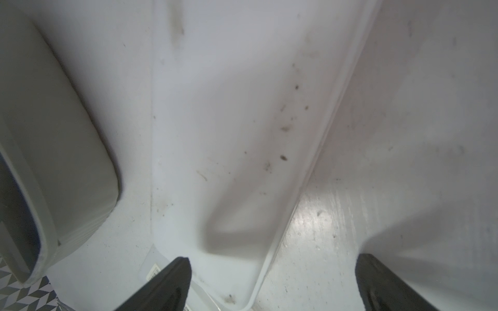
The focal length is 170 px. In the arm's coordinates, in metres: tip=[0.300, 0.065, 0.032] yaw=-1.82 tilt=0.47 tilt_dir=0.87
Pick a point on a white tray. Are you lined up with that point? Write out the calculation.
White tray: pixel (255, 63)
Going straight down, the gripper lands at: (275, 240)
Error right in the image ~ -0.006 m
Error up in the image ~ 0.091 m
Image right, in the arm's axes = (cos(yaw), sin(yaw)) = (cos(-1.82), sin(-1.82)) = (-0.247, -0.969)
Image up, in the arm's axes = (-sin(yaw), cos(yaw)) = (0.969, -0.247)
Move = error right * image right + error up * image up = -0.006 * (-0.247, -0.969) + 0.091 * (0.969, -0.247) = (0.090, -0.017) m
Target = tip + move = (0.300, 0.065) + (0.090, -0.017) = (0.390, 0.048) m
Length of the move = sqrt(0.090**2 + (-0.017)**2) = 0.092 m
Lined up (within 0.02 m)? 0.092 >= 0.02, so no
